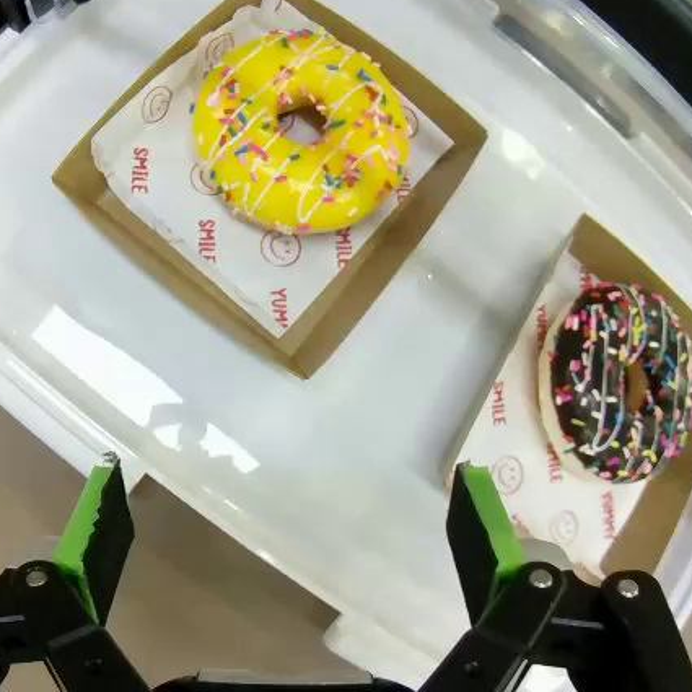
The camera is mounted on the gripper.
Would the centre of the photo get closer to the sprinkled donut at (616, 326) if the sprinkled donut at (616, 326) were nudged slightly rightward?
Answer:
no
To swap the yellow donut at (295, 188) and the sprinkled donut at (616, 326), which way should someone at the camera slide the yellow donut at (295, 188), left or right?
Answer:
right
